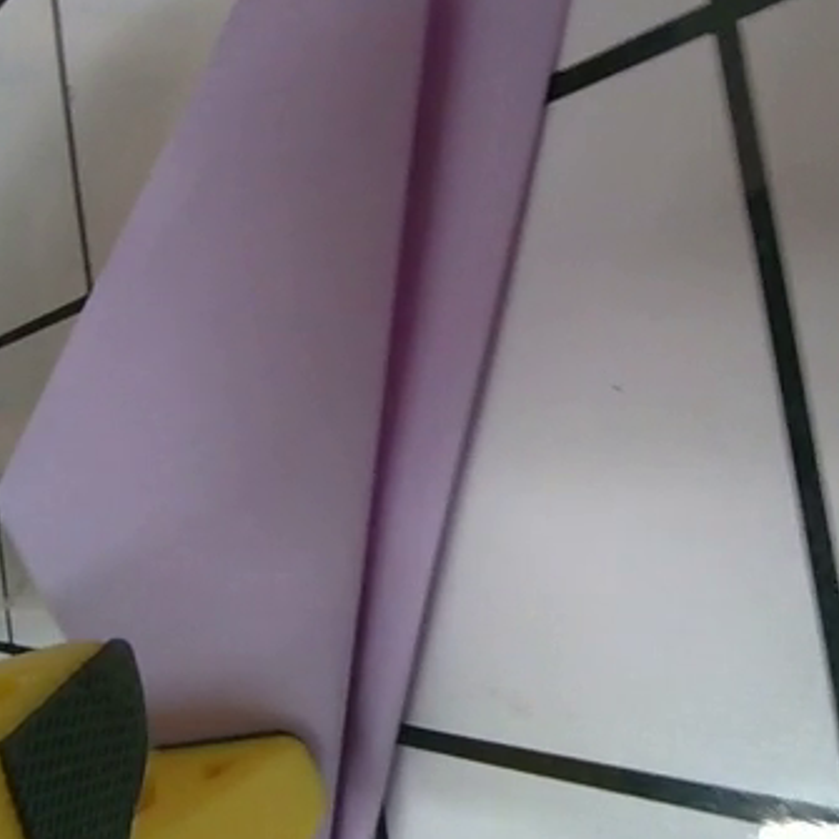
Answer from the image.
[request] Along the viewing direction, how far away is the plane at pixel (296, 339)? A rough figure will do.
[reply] 6 inches
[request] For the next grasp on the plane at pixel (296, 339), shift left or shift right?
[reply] Left
